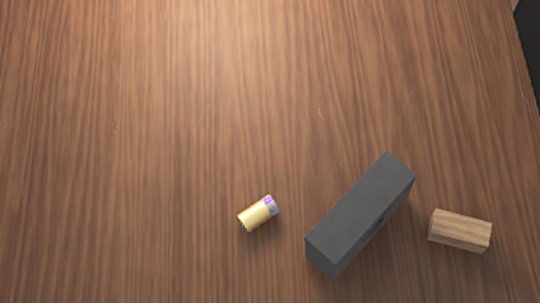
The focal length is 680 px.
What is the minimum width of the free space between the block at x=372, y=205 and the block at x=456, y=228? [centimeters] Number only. 4.8
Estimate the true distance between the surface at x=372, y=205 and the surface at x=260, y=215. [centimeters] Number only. 18.8
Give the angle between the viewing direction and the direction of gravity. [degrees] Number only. 23
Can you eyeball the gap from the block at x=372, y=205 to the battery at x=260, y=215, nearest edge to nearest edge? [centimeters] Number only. 7.6
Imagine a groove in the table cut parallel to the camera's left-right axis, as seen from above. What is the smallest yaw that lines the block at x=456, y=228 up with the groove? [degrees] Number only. 17
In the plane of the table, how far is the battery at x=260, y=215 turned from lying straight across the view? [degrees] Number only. 34
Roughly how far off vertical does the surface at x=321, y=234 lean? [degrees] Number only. 90
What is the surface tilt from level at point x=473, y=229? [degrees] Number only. 0
